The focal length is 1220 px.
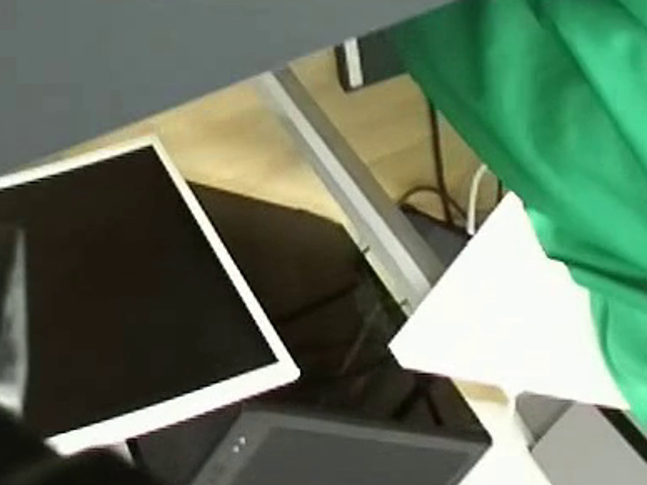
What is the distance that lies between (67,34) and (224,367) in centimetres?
88.2

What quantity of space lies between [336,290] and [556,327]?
2.596 feet

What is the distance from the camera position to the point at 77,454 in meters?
0.098

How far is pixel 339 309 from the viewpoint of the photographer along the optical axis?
1.803 m

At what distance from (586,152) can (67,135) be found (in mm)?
422

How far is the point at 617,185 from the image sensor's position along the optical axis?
93.6 cm

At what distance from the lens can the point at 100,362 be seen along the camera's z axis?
1.452 meters

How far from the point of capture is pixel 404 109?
6.225 feet

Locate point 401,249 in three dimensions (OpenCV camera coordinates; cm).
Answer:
(6.5, 0.5, 110.7)

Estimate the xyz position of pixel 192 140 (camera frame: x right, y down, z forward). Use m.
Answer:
(-0.194, -0.151, 1.804)

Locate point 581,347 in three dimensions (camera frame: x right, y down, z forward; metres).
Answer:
(0.207, 0.084, 1.069)

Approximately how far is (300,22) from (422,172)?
1304 mm

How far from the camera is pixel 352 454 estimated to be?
155.0cm

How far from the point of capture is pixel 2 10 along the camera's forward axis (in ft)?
2.025

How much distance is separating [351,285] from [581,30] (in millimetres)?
976

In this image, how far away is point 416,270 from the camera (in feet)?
3.585

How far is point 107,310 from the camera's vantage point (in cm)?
150.9
